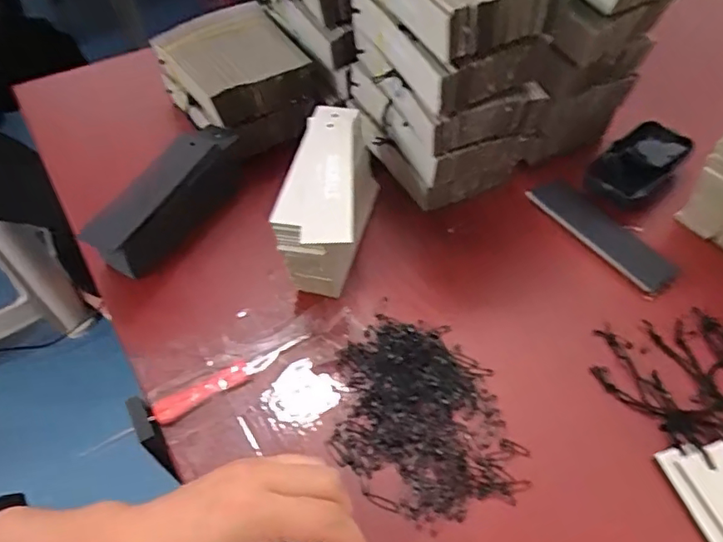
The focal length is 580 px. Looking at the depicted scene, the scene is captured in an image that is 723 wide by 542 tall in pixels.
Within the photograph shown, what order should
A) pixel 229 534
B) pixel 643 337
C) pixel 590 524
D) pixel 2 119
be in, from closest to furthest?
pixel 229 534 < pixel 590 524 < pixel 643 337 < pixel 2 119

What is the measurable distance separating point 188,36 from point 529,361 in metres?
0.390

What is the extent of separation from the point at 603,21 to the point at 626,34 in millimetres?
49

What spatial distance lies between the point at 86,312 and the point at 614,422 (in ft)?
3.838

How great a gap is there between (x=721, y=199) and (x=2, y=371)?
1343mm

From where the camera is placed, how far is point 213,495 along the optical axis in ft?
0.933

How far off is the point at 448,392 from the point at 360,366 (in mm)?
61

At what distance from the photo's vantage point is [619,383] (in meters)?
0.386

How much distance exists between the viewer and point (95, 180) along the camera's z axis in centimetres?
74.2

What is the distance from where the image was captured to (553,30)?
379mm

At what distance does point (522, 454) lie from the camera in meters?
0.356

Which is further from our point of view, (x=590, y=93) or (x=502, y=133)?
(x=590, y=93)

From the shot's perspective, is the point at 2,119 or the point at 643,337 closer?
the point at 643,337

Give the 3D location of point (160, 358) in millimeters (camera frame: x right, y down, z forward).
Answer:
(-135, 59, 390)

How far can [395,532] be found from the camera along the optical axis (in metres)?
0.325

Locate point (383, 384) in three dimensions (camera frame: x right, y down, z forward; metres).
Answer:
(0.014, 0.075, 0.382)

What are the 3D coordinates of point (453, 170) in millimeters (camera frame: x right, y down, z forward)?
(72, -79, 455)

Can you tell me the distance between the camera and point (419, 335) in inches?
15.99

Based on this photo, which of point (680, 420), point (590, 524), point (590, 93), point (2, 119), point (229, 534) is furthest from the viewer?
point (2, 119)

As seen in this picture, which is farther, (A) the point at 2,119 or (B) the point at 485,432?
(A) the point at 2,119

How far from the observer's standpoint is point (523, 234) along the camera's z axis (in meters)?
0.471

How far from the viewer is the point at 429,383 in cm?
38.1

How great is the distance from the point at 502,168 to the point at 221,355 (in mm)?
271
